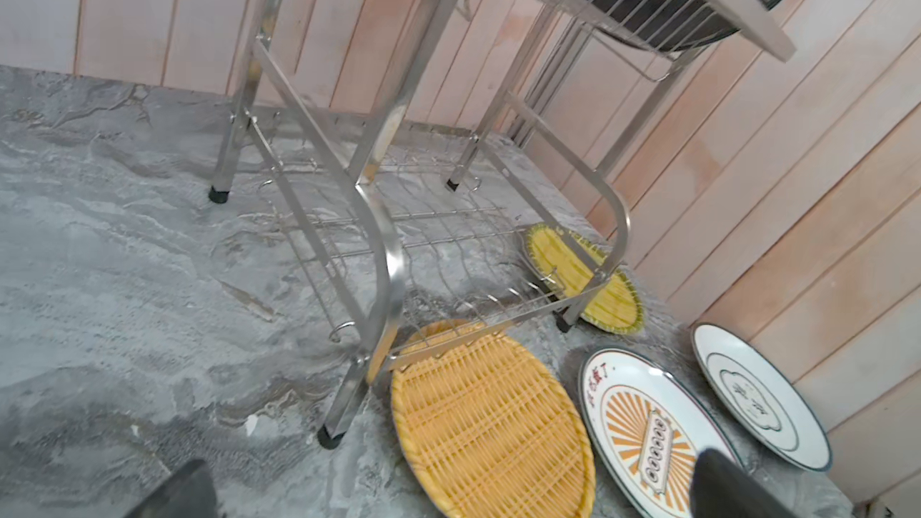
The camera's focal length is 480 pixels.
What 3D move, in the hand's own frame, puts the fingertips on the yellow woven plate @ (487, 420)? right 32 millimetres, down 229 millimetres, forward 212 millimetres
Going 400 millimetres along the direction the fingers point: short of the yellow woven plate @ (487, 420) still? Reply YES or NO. NO
